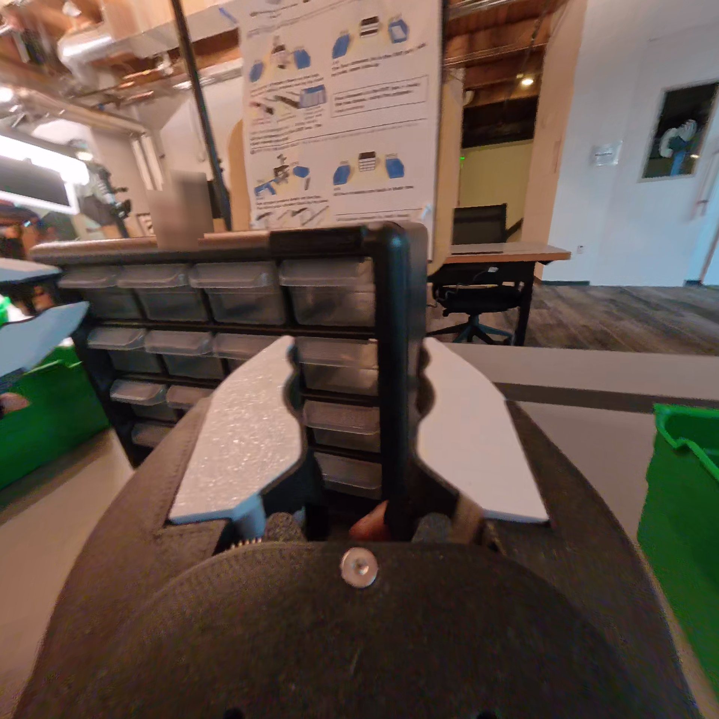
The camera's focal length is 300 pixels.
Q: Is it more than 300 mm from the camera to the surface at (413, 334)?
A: No.
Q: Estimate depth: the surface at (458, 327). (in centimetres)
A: About 226.4 cm.
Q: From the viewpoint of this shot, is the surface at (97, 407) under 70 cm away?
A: Yes.
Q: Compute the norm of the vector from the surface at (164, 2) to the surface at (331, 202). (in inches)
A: About 154.2 in.
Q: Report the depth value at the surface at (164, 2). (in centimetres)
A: About 258.2 cm.
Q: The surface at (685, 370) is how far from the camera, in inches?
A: About 16.9 in.
